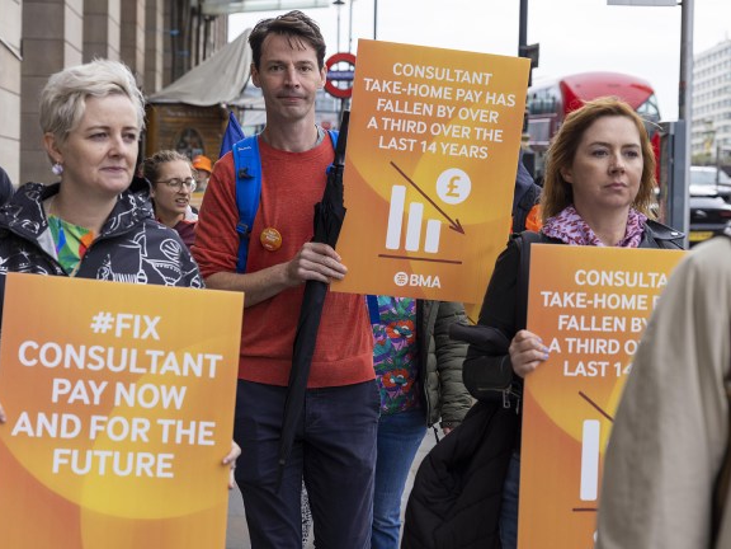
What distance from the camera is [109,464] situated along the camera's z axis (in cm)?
289

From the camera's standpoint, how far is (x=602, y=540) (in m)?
1.81

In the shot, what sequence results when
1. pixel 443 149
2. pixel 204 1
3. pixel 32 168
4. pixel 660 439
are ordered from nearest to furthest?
pixel 660 439, pixel 443 149, pixel 32 168, pixel 204 1

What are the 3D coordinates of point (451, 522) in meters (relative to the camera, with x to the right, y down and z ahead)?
(0.23, 0.67, 3.35)

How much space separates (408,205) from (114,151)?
97cm

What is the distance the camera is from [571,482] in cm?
328

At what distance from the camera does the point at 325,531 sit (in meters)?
3.88

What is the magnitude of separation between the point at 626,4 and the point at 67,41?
838 centimetres

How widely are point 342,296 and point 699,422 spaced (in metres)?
2.22

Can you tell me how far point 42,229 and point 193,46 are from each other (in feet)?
114

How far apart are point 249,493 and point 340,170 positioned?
102 centimetres

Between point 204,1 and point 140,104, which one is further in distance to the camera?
point 204,1

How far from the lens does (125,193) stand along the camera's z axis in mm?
3238

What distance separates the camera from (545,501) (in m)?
3.26

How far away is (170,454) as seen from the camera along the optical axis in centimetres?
291

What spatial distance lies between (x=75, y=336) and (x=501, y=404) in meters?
1.17

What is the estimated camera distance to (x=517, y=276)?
3.40m

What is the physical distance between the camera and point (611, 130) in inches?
142

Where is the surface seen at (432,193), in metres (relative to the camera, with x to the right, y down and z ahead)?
(0.20, -0.24, 3.69)

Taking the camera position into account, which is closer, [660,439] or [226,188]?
[660,439]

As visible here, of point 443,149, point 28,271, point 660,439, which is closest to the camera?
point 660,439

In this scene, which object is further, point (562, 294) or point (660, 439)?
point (562, 294)

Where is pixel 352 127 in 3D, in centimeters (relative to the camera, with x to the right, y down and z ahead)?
(-4, -43, 370)
